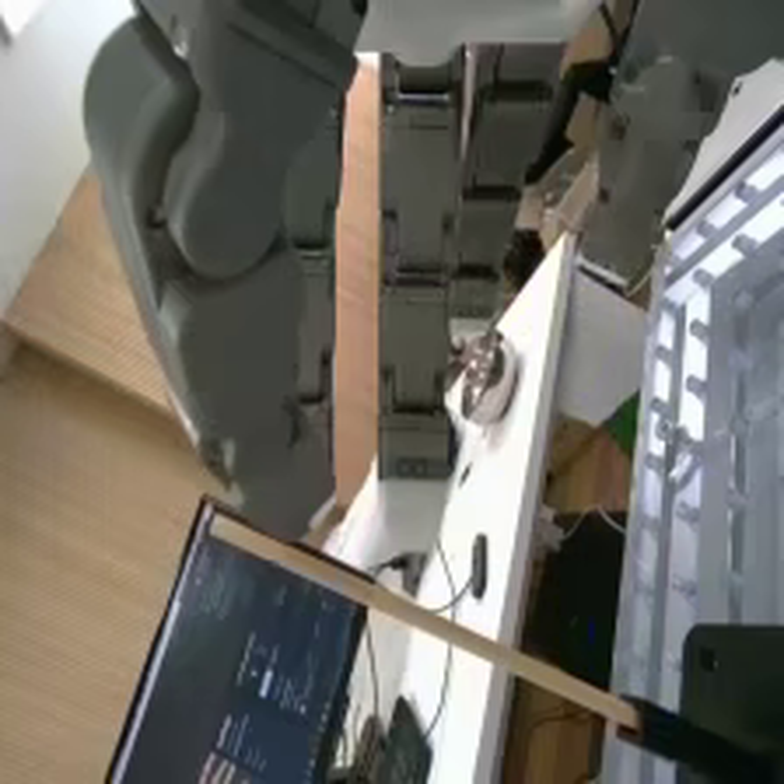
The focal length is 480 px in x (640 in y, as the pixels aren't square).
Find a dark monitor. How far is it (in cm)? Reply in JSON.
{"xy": [250, 666], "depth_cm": 77.8}
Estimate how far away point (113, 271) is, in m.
2.306
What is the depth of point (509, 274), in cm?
310.6
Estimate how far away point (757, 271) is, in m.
0.219
